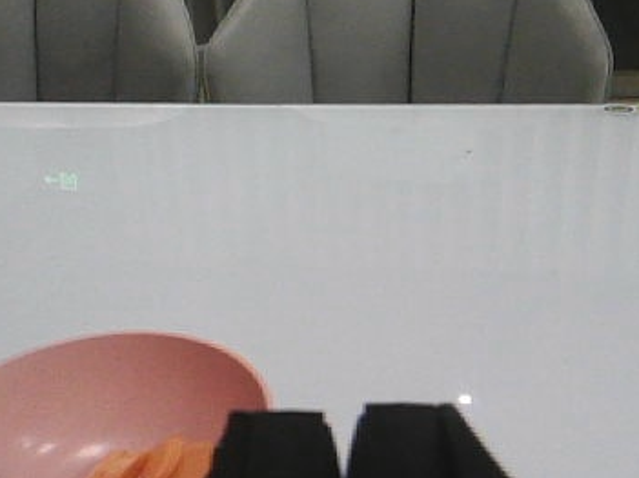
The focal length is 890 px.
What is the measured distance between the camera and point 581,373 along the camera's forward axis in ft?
1.496

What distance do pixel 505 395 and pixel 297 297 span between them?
14.8 centimetres

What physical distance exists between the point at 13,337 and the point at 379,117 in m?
0.444

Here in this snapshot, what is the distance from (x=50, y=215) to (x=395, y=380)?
32.5 centimetres

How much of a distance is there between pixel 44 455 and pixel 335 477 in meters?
0.311

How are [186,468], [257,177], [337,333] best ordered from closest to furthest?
[186,468], [337,333], [257,177]

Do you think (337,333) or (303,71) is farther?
(303,71)

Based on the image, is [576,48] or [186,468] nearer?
[186,468]

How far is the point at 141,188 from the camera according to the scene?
706mm

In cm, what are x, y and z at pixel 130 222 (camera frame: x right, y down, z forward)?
(-13.6, -1.2, 64.5)

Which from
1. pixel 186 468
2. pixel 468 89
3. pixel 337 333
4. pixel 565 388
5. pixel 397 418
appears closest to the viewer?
pixel 397 418

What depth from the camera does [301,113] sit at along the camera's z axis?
0.868m

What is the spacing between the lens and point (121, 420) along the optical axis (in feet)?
1.279

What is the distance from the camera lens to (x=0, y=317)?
20.83 inches

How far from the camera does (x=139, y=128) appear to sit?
0.838 m

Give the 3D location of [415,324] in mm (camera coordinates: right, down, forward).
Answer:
(54, 48, 505)

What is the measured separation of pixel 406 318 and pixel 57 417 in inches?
8.18

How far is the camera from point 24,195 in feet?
2.291

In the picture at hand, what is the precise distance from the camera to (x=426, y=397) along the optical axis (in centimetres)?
44.4

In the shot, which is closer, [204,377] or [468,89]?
[204,377]

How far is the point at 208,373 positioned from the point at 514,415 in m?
0.148

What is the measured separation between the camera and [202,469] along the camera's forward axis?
376 millimetres

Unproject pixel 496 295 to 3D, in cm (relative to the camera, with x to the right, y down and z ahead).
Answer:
(10.5, 3.4, 53.3)
